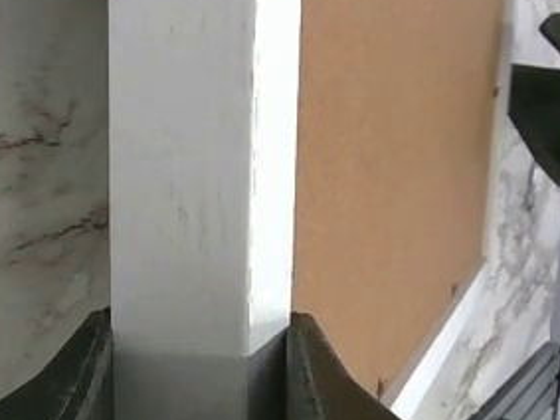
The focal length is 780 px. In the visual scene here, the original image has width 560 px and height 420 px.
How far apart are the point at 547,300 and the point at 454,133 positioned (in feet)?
1.414

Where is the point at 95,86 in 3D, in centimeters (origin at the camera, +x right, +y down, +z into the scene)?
(-4.5, -3.0, 18.9)

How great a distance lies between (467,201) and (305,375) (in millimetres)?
317

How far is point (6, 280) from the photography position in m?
0.171

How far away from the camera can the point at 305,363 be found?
114 millimetres

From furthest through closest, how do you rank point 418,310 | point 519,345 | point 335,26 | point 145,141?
point 519,345, point 418,310, point 335,26, point 145,141

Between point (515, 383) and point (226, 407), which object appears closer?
point (226, 407)

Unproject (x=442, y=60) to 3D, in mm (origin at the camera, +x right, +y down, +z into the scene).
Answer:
(69, -64, 338)

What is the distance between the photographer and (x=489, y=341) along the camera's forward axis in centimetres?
57.1

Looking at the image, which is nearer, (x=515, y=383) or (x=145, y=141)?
(x=145, y=141)

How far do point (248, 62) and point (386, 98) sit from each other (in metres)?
0.172

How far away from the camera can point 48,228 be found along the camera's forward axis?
7.11 inches

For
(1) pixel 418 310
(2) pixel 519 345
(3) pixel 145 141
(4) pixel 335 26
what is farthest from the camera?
(2) pixel 519 345

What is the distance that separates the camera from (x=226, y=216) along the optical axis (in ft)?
0.392

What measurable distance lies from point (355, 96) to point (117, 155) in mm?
144

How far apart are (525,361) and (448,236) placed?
354 millimetres

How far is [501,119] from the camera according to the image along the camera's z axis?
44.3 cm

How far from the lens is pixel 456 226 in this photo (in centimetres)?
39.6

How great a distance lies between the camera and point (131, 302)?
12.4cm

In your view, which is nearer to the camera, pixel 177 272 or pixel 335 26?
pixel 177 272

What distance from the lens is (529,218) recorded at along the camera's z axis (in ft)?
2.062

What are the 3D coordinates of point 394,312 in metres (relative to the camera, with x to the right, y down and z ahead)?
(0.047, 0.042, 0.319)
